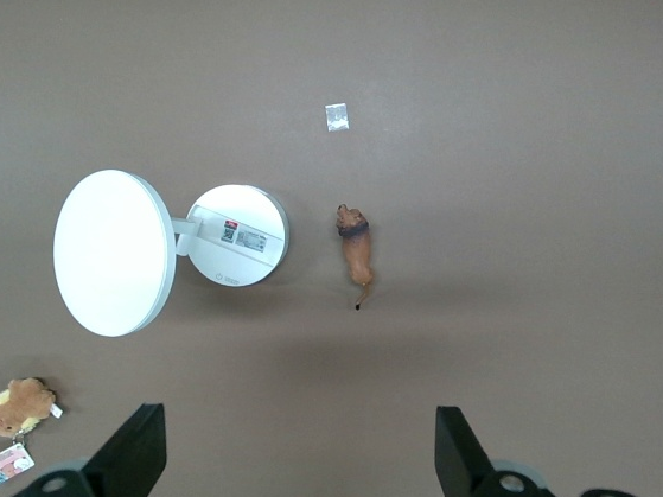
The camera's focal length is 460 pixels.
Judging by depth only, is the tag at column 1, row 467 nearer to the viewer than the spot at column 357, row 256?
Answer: no
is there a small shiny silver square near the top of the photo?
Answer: yes, there is
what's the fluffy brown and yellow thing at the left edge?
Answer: a small plush toy
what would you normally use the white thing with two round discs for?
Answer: it looks like a stand, normally used to prop up or hold something like a phone or tablet.
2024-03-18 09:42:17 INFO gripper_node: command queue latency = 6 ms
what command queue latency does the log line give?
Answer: 6 ms
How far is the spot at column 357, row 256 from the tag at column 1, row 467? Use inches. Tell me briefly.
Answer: Best guess: 21.6 inches.
